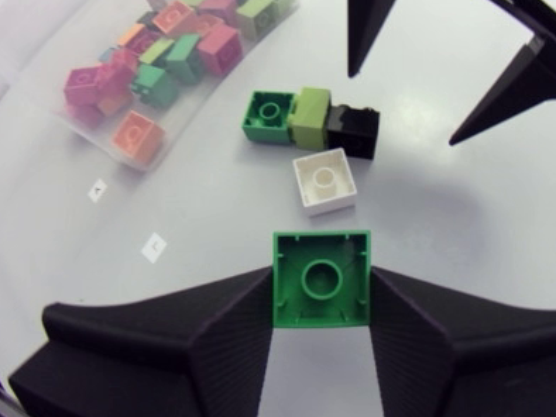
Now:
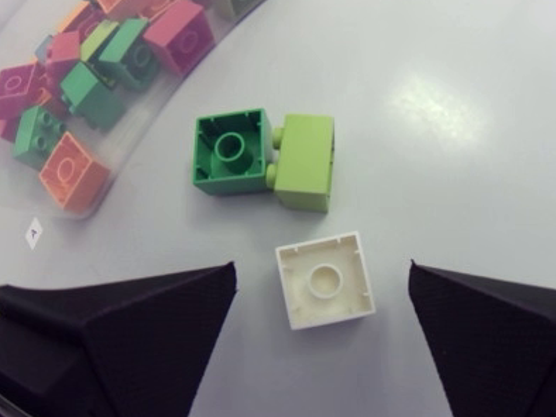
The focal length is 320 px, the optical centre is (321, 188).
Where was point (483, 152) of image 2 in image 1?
[429, 112]
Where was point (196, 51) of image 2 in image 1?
[231, 60]
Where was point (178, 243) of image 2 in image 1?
[225, 180]
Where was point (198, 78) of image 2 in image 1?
[233, 79]
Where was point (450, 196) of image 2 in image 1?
[407, 138]
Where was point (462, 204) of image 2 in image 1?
[416, 143]
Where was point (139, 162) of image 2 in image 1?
[193, 133]
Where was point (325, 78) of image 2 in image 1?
[320, 74]
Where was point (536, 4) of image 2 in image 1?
[475, 12]
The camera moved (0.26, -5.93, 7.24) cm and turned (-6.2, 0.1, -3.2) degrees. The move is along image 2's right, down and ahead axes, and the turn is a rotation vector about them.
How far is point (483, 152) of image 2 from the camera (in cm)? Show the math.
Same point in image 1: (429, 112)
Lens distortion: too large to triangulate
Depth by eye ~ 14.7 cm
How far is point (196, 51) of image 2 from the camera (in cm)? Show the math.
Same point in image 1: (231, 60)
Lens distortion: too large to triangulate
Depth by eye ~ 15.9 cm
